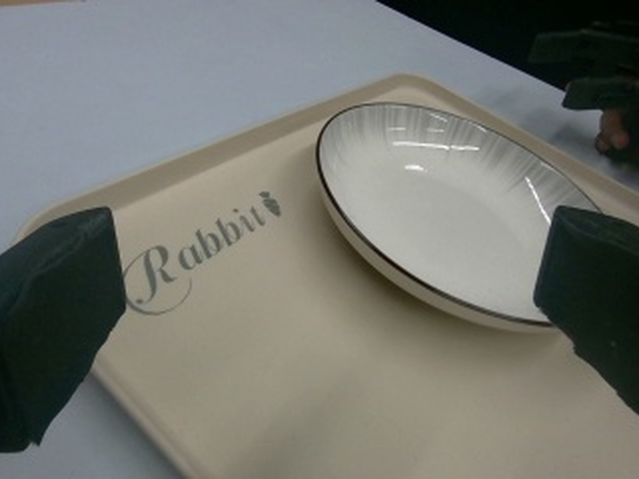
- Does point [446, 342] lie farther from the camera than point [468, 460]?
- Yes
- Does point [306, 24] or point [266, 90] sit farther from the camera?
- Point [306, 24]
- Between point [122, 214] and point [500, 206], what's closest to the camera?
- Point [122, 214]
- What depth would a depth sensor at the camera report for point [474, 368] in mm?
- Approximately 198 mm
